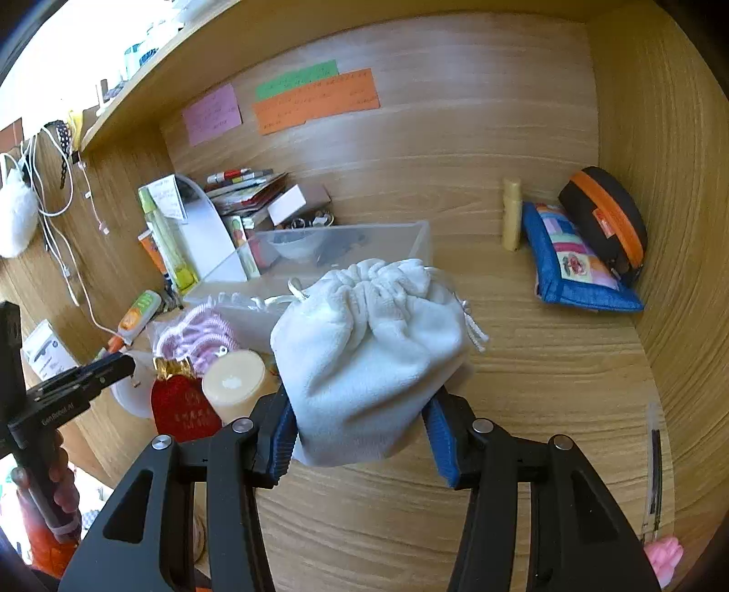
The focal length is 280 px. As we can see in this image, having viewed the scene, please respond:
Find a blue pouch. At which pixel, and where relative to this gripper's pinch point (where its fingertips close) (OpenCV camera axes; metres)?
[574,259], offset (0.211, -0.079, 0.088)

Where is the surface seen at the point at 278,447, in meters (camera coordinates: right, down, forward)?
(-0.023, 0.041, 0.069)

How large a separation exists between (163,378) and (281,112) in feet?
1.340

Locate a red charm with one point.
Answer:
(182,405)

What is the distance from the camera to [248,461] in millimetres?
63

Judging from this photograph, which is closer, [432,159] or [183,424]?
[183,424]

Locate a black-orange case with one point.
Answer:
(606, 218)

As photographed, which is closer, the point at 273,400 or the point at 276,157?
the point at 273,400

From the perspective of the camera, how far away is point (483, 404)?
0.660 feet

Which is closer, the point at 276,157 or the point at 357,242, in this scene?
the point at 357,242

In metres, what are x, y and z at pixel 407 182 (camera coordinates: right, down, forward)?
(0.071, -0.179, 0.390)

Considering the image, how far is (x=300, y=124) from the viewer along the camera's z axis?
371 mm

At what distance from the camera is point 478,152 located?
12.83 inches

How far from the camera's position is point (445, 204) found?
393 mm

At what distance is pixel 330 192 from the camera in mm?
437

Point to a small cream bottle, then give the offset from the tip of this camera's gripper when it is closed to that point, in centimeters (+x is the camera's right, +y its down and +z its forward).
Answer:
[511,213], offset (19.6, -15.3, 18.8)

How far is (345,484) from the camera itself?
0.570 ft

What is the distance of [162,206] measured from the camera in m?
0.366

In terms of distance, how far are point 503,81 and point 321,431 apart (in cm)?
41.7

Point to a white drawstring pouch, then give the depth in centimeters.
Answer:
(374, 345), 8.5 centimeters

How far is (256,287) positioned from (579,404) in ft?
1.428

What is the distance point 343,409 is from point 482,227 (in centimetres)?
39.6
